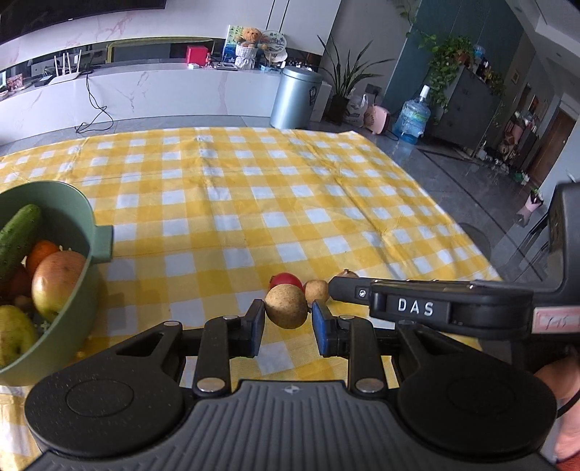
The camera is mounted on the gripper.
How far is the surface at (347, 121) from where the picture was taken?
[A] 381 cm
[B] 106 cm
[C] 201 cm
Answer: C
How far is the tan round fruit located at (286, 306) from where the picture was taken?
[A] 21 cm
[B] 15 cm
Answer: B
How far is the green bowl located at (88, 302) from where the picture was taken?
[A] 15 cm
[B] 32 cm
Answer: A
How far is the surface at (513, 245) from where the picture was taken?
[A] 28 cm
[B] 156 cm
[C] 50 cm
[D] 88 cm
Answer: B
